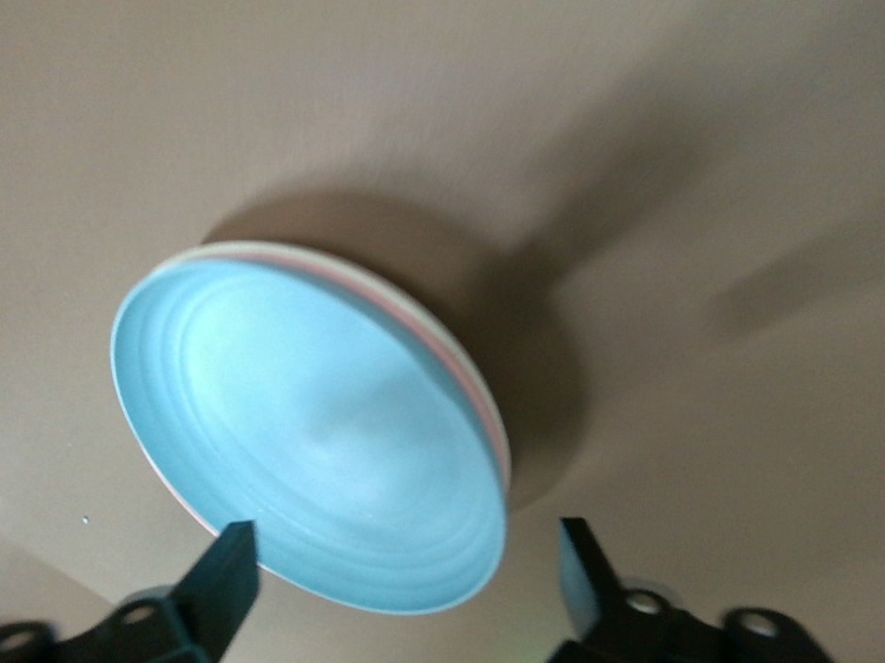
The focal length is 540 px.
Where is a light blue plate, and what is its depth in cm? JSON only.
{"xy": [286, 408], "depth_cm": 26.2}
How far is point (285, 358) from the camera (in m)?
0.245
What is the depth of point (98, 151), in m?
0.239
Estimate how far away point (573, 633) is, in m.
0.323
